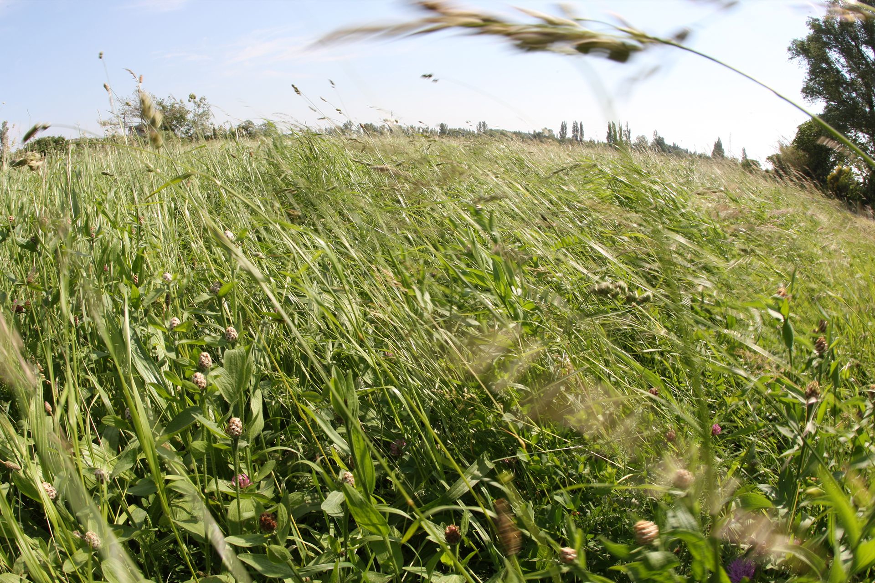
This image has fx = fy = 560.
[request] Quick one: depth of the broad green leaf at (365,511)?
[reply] 443 mm
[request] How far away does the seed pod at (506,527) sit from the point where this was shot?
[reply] 418 mm
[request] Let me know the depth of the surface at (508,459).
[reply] 611 mm
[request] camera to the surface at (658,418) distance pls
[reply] 609 mm
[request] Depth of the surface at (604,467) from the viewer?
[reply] 589 mm
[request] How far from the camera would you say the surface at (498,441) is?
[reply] 623 mm
